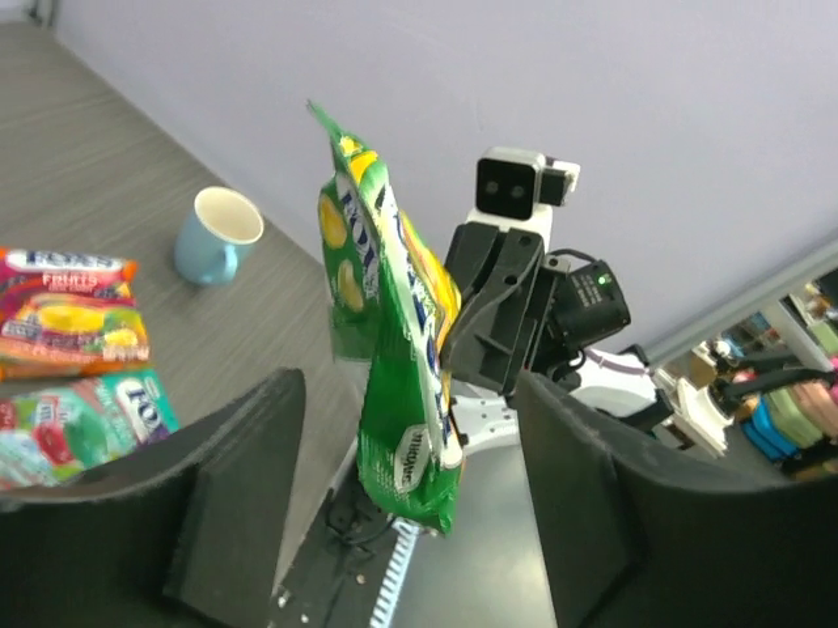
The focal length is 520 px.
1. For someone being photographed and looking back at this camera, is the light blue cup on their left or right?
right
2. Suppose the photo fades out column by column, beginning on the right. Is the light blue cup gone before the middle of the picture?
no
